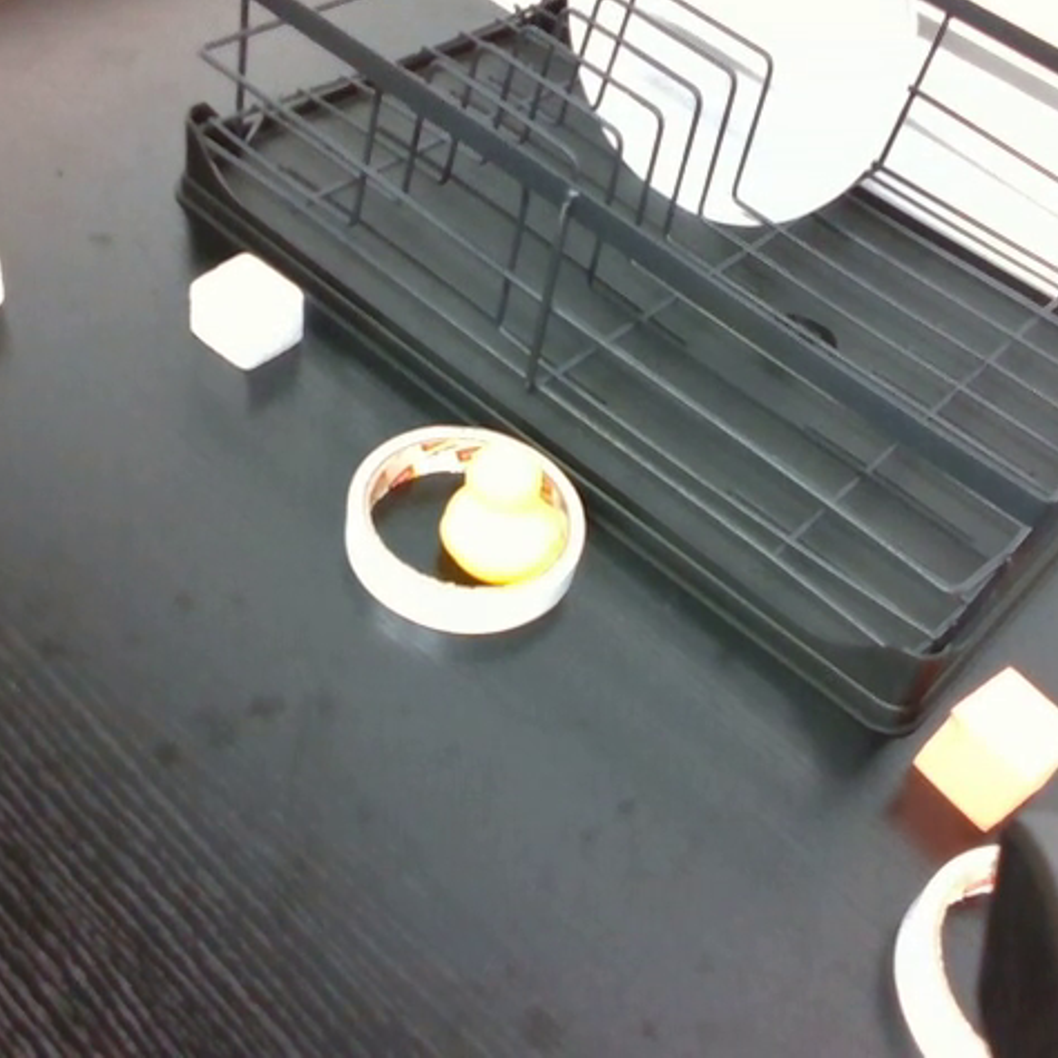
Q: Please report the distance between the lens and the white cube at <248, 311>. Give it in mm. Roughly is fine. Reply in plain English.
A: 572 millimetres, roughly.
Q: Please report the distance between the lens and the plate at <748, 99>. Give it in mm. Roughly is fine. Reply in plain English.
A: I'd say 704 millimetres.
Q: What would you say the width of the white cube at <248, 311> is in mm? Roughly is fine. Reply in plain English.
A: Just about 46 millimetres.
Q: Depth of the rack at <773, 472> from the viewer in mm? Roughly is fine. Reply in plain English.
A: The rack at <773, 472> sits about 605 millimetres away.
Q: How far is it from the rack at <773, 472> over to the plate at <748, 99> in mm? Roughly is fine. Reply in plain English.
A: Roughly 222 millimetres in a straight line.
